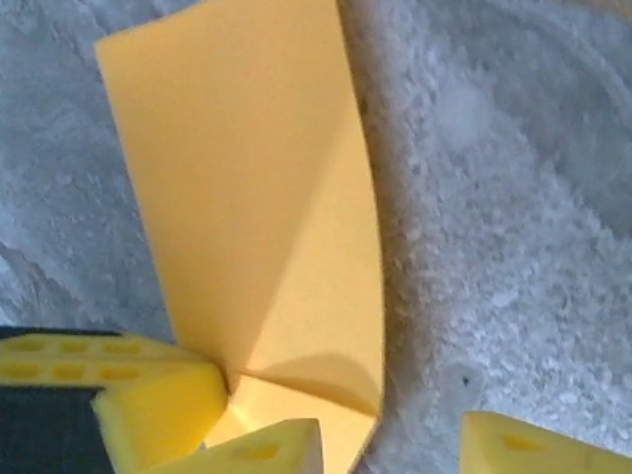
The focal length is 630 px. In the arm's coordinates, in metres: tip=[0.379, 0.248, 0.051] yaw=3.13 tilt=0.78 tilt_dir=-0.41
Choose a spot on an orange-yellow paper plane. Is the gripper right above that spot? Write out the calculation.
Orange-yellow paper plane: pixel (240, 125)
Spot straight below the gripper: (510, 373)
Offset right in the image ~ -0.076 m
Offset up in the image ~ 0.046 m
Image right, in the arm's axes = (cos(yaw), sin(yaw)) = (cos(3.13), sin(3.13)) = (-1.000, 0.012)
Image up, in the arm's axes = (-sin(yaw), cos(yaw)) = (-0.012, -1.000)
Move = offset right * image right + offset up * image up = -0.076 * (-1.000, 0.012) + 0.046 * (-0.012, -1.000) = (0.075, -0.047) m
Goal = tip + move = (0.379, 0.248) + (0.075, -0.047) = (0.454, 0.201) m
Distance to move = sqrt(0.075**2 + (-0.047)**2) = 0.089 m
Lined up (within 0.02 m)? 0.089 >= 0.02, so no
